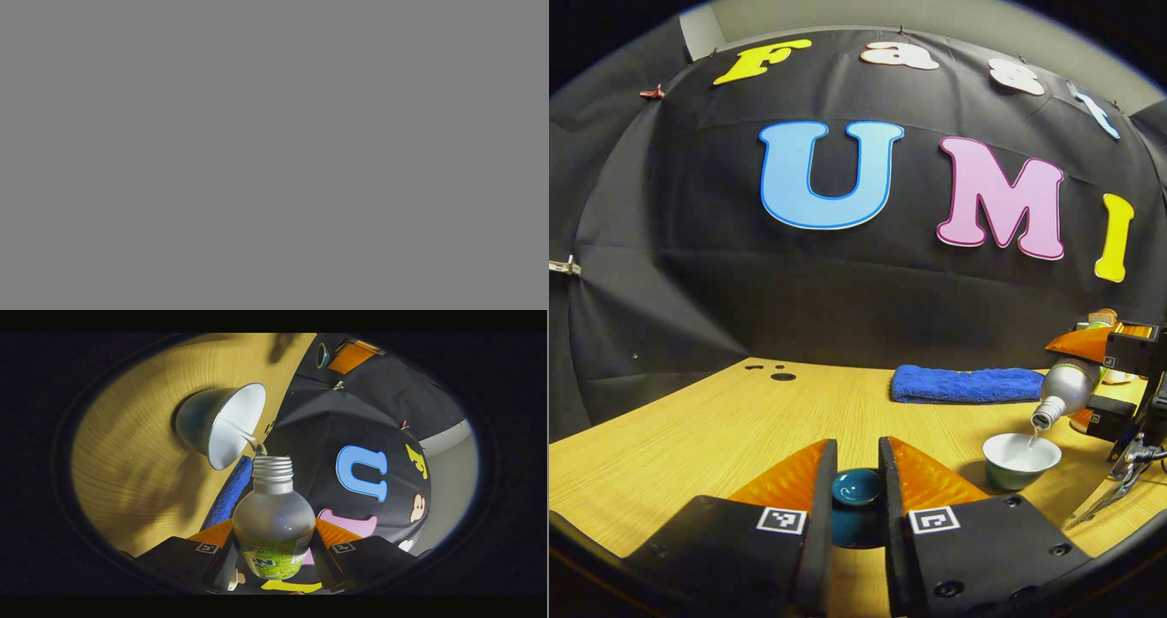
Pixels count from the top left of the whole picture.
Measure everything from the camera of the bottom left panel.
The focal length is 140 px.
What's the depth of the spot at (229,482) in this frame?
310 mm
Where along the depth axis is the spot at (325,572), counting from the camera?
66 mm
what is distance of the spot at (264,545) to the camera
88 mm
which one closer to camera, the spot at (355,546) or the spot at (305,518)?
The spot at (355,546)
